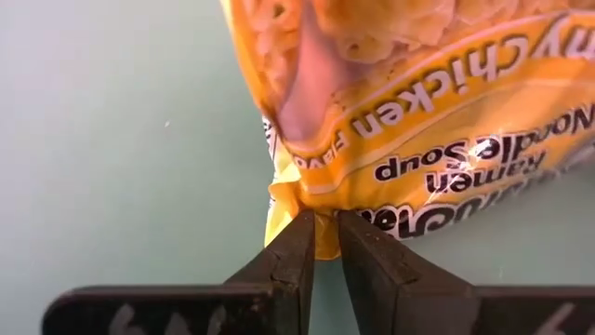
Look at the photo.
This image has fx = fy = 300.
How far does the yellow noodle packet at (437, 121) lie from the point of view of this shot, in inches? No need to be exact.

4 in.

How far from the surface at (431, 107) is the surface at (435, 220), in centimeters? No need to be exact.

4 cm.

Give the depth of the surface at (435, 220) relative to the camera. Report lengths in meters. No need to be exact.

0.10 m.

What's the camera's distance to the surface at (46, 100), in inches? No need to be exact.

5 in.

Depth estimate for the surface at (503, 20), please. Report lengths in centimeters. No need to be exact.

9 cm.

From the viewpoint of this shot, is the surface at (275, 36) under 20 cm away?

Yes.

